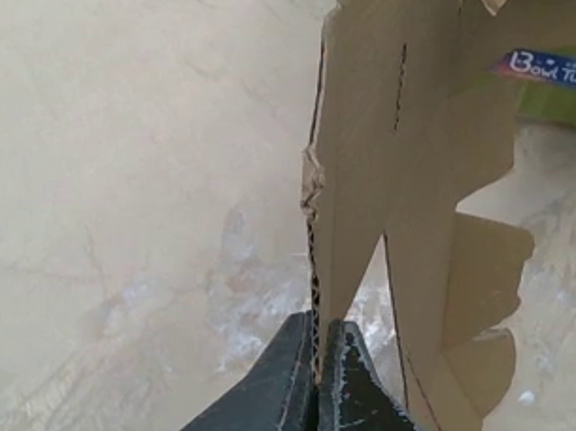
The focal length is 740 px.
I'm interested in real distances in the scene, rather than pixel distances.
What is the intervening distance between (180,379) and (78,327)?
0.073 meters

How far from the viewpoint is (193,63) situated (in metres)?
0.589

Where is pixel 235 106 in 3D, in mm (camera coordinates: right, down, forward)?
(-39, -82, 565)

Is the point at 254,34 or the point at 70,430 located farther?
the point at 254,34

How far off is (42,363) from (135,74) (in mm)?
236

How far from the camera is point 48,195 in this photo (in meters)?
0.522

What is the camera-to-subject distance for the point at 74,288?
484 mm

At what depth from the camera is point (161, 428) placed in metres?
0.435

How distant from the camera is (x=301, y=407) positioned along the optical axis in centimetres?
9.7

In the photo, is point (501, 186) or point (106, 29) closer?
point (501, 186)

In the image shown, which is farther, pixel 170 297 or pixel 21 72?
pixel 21 72

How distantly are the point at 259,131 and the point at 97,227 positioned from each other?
0.444ft

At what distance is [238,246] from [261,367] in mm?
388

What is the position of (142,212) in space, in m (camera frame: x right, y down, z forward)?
(-0.098, -0.002, 0.514)

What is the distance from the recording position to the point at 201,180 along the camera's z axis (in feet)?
1.736

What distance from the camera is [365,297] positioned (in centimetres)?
47.9

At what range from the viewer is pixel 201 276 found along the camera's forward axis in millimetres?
488
